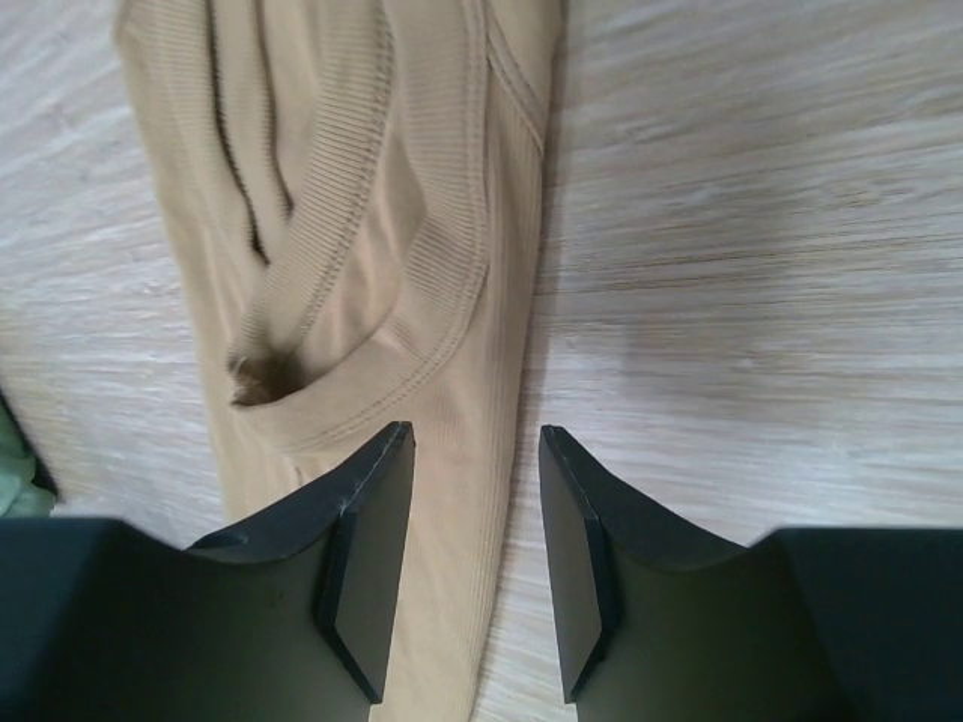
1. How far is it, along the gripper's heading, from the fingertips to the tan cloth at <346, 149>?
8.1 centimeters
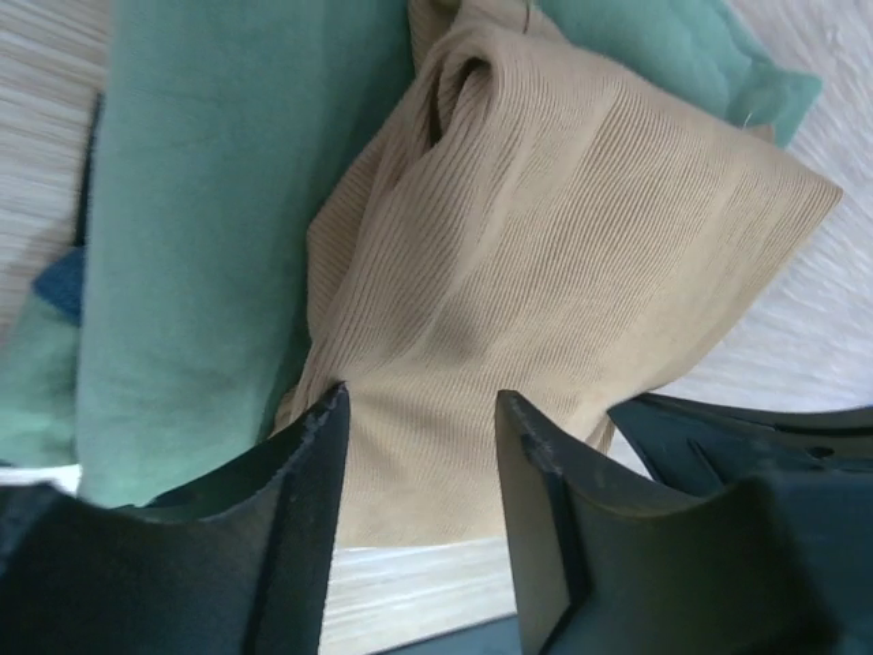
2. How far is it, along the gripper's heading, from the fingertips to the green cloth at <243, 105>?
4.7 centimeters
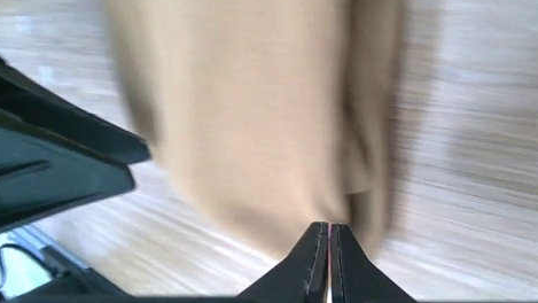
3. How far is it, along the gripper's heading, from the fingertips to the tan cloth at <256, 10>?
8.5 centimeters
